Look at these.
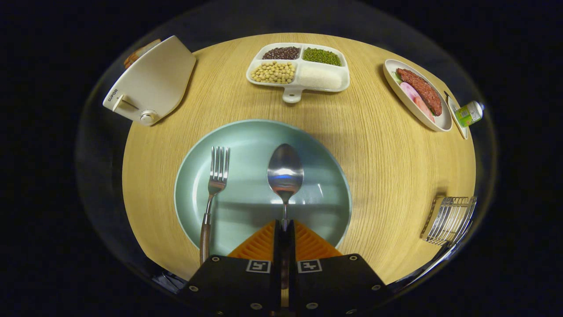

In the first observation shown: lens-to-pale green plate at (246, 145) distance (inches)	6.4
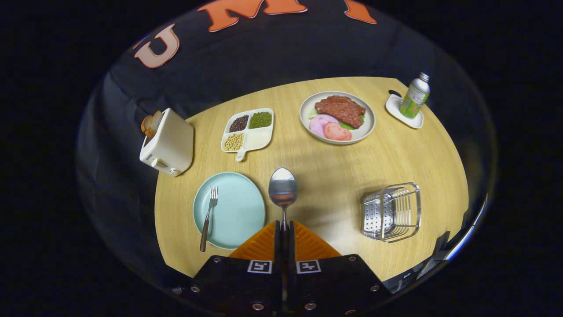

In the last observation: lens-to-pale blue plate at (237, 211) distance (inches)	11.7
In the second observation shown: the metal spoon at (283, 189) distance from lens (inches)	5.9
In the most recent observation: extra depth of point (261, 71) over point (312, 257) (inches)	15.6
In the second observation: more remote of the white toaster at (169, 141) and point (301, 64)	point (301, 64)
